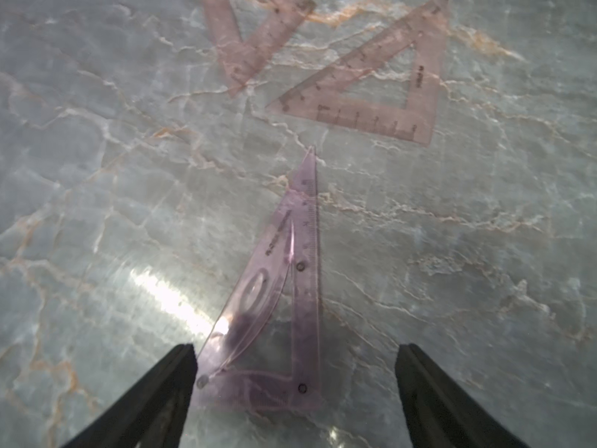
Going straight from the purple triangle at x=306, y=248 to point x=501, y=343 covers 4.0 in.
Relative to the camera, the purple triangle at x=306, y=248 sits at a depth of 4.9 in.
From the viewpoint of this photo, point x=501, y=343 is 4.8 in away.
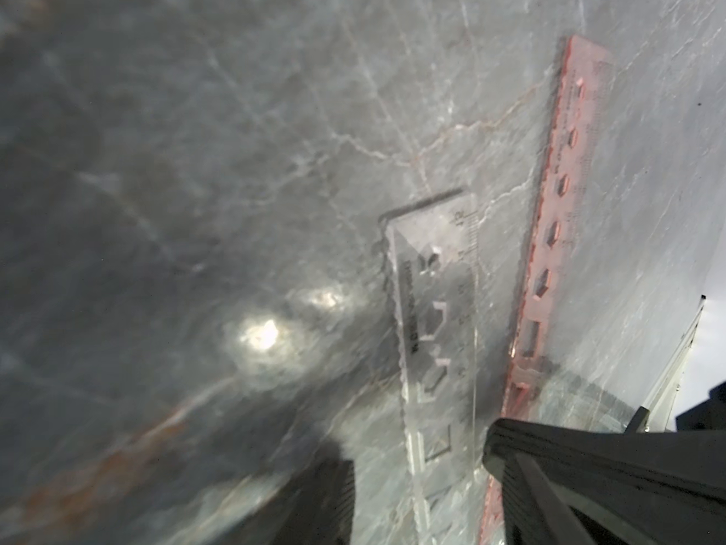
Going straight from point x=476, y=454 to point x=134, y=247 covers 5.4 in.
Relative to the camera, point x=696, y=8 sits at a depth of 5.8 in.
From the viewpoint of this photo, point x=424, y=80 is 3.0 in away.
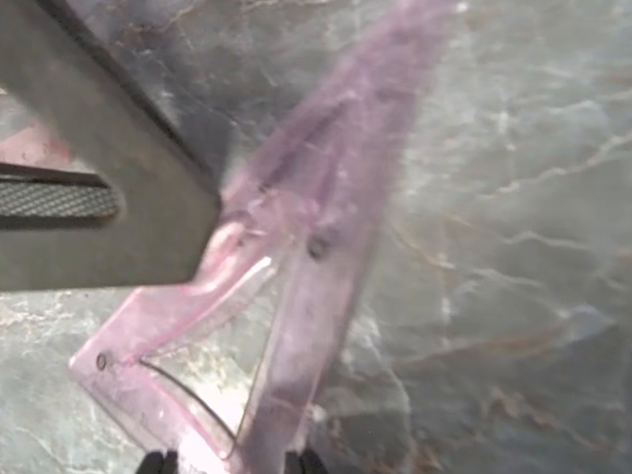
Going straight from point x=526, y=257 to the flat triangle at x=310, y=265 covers 1.5 in.
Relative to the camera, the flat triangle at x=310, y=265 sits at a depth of 4.0 in.
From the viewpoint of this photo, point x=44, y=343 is 5.3 in away.
